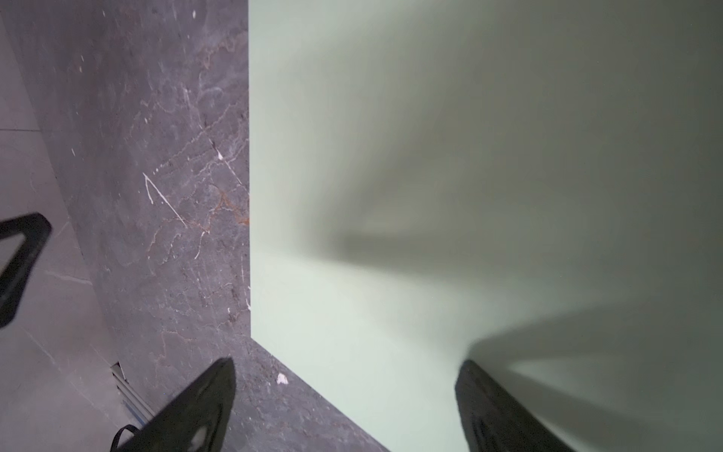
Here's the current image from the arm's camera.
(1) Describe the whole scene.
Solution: A smooth, pale greenish panel or sheet with soft shadows on it takes up the middle and right of the view. To its left is a dark grey stone-look surface with white and rusty veins, and a black, bent object pokes in at the left edge. Two dark, blurry gripper fingers reach up from the bottom.
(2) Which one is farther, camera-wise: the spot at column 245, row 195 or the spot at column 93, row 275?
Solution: the spot at column 93, row 275
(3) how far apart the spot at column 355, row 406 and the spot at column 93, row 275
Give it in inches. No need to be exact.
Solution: about 21 inches
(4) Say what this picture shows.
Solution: A plain, pale green sheet-like surface fills much of the view beside a dark grey, marble-patterned surface, with dark gripper fingertips at the bottom edge.
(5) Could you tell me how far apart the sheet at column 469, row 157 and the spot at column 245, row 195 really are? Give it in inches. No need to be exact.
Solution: about 5 inches
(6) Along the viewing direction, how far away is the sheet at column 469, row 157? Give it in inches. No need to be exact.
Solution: about 3 inches
